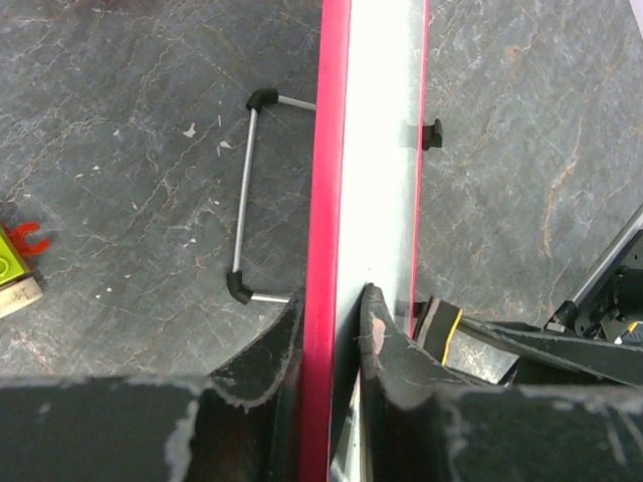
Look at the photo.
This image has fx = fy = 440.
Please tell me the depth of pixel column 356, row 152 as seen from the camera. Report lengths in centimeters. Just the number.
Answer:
10.7
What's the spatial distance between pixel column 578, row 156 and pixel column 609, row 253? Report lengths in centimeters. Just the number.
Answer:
13.0
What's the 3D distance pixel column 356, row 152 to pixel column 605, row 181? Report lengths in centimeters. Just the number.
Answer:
54.1
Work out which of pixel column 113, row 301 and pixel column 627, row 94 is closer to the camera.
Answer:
pixel column 113, row 301
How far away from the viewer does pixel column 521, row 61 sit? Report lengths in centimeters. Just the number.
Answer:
45.8
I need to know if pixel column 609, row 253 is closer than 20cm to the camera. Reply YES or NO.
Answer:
NO
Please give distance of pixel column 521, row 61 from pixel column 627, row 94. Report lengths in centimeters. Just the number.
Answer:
20.7
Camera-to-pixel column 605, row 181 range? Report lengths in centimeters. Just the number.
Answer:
52.2
